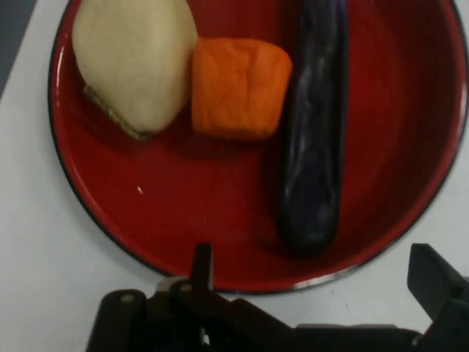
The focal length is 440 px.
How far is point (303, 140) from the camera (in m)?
0.251
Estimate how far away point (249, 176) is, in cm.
28.6
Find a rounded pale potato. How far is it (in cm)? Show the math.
Location: (134, 45)
Edge pixels: (78, 66), (190, 66)
Apparent span = 190 - 78 = 112 px
Real span: about 6.2 cm
Distance from the camera = focal length * real span / apparent span = 440 * 6.2 / 112 = 24.4 cm
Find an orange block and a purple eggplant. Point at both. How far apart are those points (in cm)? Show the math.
Orange block: at (239, 75), depth: about 23.1 cm
Purple eggplant: at (318, 94), depth: about 25.2 cm
Gap across the image: about 4.5 cm
Depth gap = 25.2 - 23.1 = 2.1 cm
Distance = sqrt(gap across the image^2 + depth gap^2) = sqrt(4.5^2 + 2.1^2) = 5.0 cm
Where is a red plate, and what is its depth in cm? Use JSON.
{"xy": [171, 192], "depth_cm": 29.0}
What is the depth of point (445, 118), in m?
0.250
